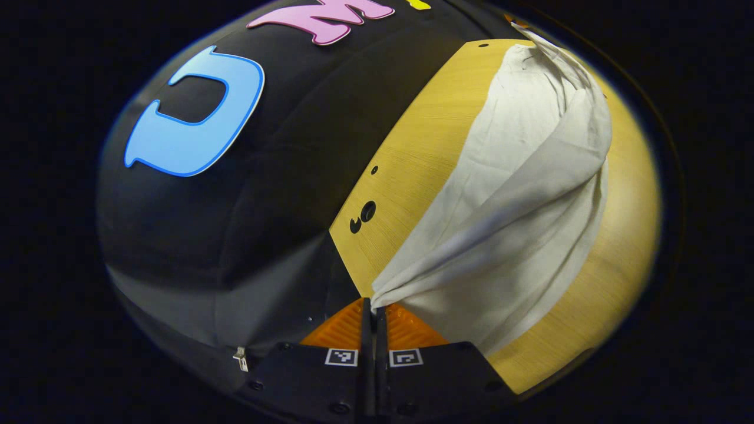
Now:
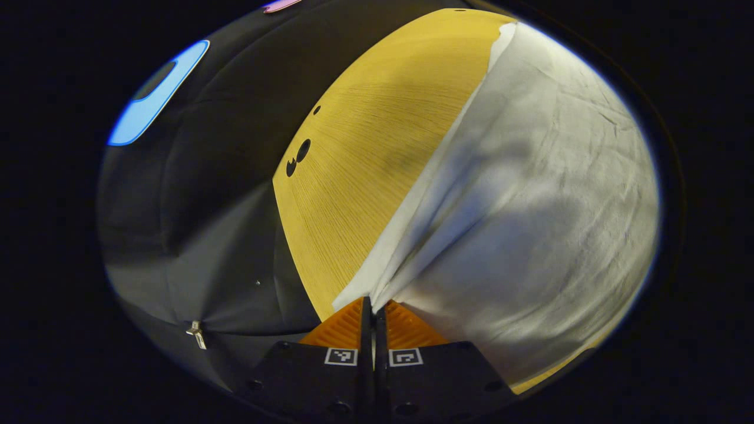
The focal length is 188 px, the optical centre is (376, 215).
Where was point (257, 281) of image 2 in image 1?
[309, 318]
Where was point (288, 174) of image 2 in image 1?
[353, 231]
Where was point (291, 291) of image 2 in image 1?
hidden
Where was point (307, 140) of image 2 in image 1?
[371, 202]
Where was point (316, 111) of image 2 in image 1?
[373, 170]
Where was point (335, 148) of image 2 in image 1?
[409, 218]
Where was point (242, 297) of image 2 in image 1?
[292, 333]
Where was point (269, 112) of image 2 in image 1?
[332, 171]
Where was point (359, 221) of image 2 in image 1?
hidden
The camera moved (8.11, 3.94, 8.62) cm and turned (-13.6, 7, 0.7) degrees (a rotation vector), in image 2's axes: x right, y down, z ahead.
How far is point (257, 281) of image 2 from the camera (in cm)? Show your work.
Match in image 1: (309, 318)
Lens distortion: too large to triangulate
Estimated depth ≈ 45.4 cm
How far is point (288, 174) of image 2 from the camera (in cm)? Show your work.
Match in image 1: (353, 231)
Lens distortion: too large to triangulate
Estimated depth ≈ 38.6 cm
